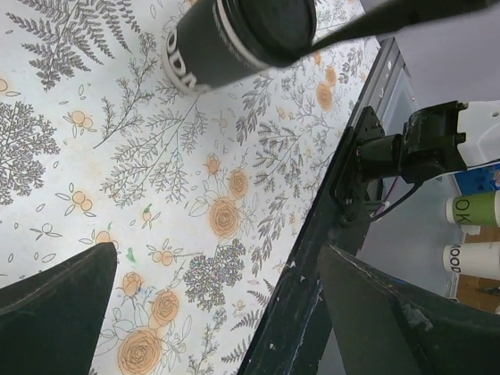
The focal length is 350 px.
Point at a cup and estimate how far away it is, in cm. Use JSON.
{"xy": [480, 260], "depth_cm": 74.0}
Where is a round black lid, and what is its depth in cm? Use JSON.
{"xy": [282, 19], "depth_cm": 24.9}
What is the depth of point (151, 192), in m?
0.303
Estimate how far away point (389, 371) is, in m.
0.089
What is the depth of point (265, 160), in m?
0.404
